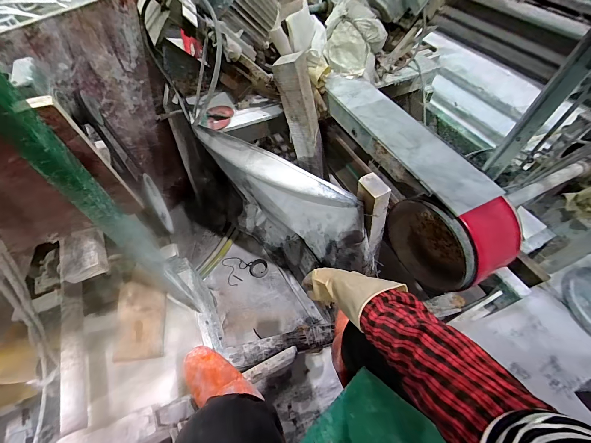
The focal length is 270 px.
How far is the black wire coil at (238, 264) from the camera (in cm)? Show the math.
Edge pixels: (221, 263), (268, 264)
Actual span ≈ 23.6 cm
Span in the image = √((268 - 221)² + (264 - 263)²) = 47 px
Depth = focal length × actual span / span in the image = 270 × 23.6 / 47 = 135.6 cm
